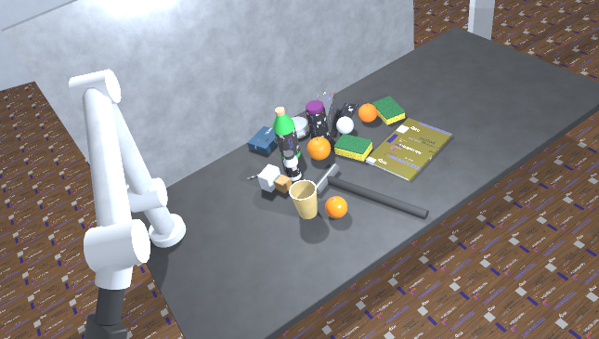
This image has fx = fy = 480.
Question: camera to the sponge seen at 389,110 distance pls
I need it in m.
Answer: 1.59

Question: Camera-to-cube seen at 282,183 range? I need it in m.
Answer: 1.42

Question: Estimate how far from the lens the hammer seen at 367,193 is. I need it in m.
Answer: 1.35

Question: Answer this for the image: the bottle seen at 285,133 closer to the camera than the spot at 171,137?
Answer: yes

